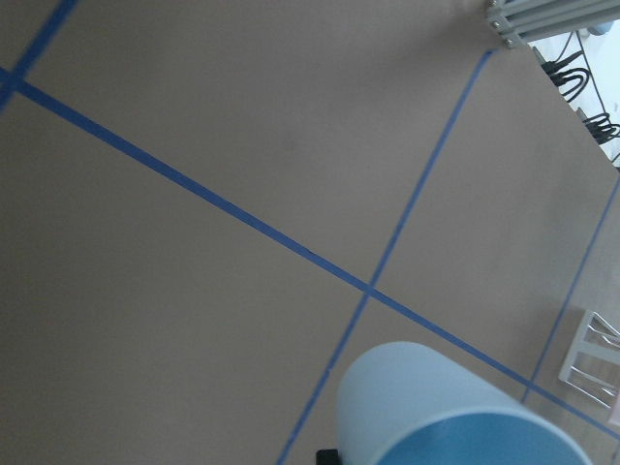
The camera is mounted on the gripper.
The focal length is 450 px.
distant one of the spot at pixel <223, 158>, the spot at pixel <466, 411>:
spot at pixel <223, 158>
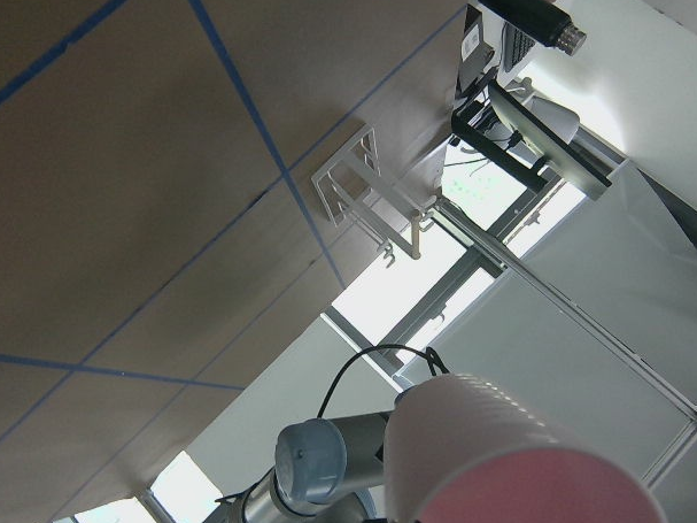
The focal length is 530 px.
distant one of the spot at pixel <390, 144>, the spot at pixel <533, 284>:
spot at pixel <533, 284>
